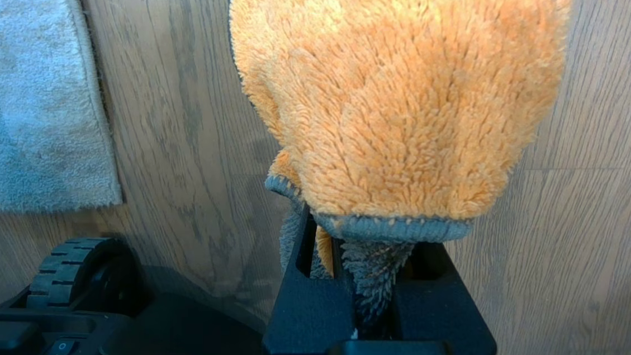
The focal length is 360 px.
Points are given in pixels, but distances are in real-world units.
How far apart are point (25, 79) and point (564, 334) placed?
83.2cm

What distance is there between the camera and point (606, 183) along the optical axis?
17.84 inches

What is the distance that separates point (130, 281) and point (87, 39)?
12.77 inches

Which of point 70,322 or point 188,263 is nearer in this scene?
point 70,322

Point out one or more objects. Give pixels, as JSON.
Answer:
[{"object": "cloth", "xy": [395, 89]}]

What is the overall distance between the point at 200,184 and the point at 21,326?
230mm

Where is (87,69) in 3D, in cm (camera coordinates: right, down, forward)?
(-26.7, -12.7, 42.8)

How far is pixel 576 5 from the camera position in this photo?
375 millimetres

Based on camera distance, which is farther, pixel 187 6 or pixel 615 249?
pixel 615 249

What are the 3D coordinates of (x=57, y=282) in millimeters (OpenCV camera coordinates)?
(-294, 120, 416)

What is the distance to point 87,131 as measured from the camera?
45.4 centimetres

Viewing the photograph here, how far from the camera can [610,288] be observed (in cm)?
51.1

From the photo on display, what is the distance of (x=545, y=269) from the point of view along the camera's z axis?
1.665ft

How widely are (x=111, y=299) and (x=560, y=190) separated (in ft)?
1.99

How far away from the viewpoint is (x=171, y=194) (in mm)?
495

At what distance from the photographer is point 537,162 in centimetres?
44.7

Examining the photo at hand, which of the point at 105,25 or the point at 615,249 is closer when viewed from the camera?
the point at 105,25

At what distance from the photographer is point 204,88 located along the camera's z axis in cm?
43.9
